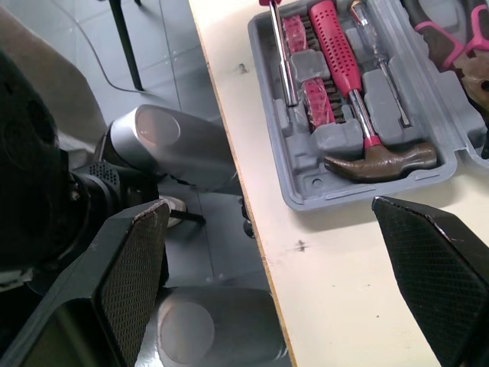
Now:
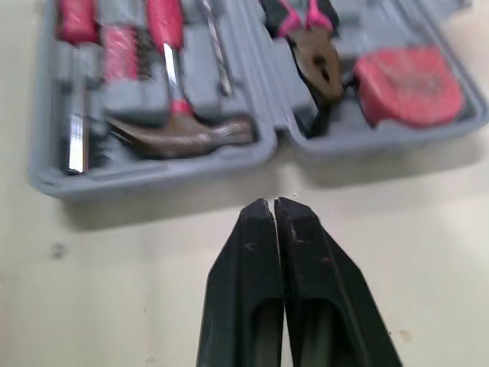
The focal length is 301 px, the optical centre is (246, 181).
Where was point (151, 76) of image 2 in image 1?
[344, 117]
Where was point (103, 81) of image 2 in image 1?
[312, 126]
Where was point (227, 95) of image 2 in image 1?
[407, 126]
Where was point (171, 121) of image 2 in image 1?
[369, 153]
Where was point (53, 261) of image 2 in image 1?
[300, 252]
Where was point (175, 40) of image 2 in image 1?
[358, 86]
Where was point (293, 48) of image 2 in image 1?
[461, 78]
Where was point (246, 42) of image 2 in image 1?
[418, 80]
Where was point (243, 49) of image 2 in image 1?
[417, 87]
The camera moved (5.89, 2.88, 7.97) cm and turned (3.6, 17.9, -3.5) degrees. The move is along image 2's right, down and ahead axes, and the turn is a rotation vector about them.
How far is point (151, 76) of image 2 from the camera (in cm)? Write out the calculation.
Match in image 1: (344, 117)
Lens distortion: small
Without the rotation = (344, 117) rotated by (-3.6, -17.9, 3.5) degrees = (249, 142)
Disparity in x = 249 - 151 = 98 px
Pixels from centre = 249 - 246 = 3 px
Depth = (focal length * move right - pixels from centre * move ahead) / disparity = (301 * 5.89 - 3 * 7.97) / 98 = (1772.89 - 23.91) / 98 = 1748.98 / 98 = 17.8 cm
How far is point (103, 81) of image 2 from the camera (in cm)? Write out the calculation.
Match in image 1: (312, 126)
Lens distortion: small
Without the rotation = (312, 126) rotated by (-3.6, -17.9, 3.5) degrees = (219, 148)
Disparity in x = 219 - 103 = 116 px
Pixels from centre = 219 - 246 = -27 px
Depth = (focal length * move right - pixels from centre * move ahead) / disparity = (301 * 5.89 - (-27) * 7.97) / 116 = (1772.89 - (-215.19)) / 116 = 1988.08 / 116 = 17.1 cm
